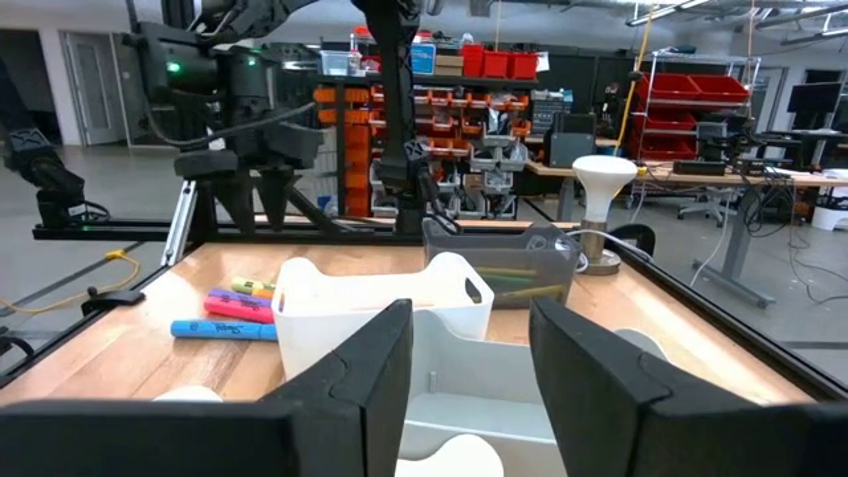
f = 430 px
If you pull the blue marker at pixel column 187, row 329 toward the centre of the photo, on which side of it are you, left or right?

right

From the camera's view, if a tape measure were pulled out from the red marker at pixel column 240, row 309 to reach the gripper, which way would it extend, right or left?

right

